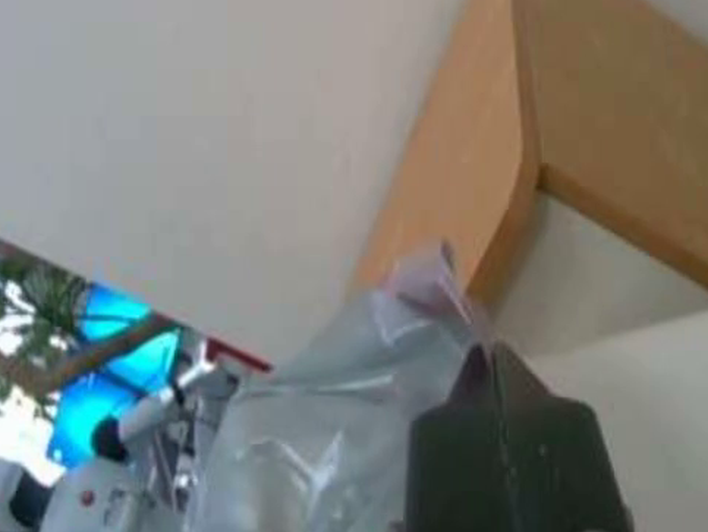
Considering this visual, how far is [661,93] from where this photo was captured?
53.0cm

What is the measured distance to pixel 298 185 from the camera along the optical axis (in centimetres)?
81.8

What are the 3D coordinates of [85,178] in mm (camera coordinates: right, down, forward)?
(-298, -73, 849)

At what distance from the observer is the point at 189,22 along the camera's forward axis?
0.743 m

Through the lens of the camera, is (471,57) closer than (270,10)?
Yes

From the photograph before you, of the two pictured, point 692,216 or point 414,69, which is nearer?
point 692,216

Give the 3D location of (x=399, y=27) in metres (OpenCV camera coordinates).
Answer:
(0.047, -0.176, 0.715)

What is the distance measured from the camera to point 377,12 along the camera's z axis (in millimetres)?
711

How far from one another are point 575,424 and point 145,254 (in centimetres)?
82.6

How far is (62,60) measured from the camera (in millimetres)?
780

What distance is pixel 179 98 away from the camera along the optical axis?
78.4cm

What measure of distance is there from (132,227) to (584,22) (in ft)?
1.824

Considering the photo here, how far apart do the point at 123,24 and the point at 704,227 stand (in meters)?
0.574

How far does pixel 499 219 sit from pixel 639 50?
258mm

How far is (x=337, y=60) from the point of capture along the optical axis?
0.740 meters

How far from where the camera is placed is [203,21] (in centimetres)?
73.9

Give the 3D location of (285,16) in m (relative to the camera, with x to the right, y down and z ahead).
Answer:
(-0.065, -0.183, 0.726)

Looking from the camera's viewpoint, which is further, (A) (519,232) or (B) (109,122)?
(B) (109,122)

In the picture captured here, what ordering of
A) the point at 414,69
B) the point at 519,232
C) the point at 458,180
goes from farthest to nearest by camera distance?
the point at 414,69
the point at 458,180
the point at 519,232

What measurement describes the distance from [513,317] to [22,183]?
64.2cm

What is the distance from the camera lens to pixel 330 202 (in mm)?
824

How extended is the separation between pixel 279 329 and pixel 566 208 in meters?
0.575

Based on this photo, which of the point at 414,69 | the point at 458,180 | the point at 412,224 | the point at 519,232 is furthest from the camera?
the point at 414,69
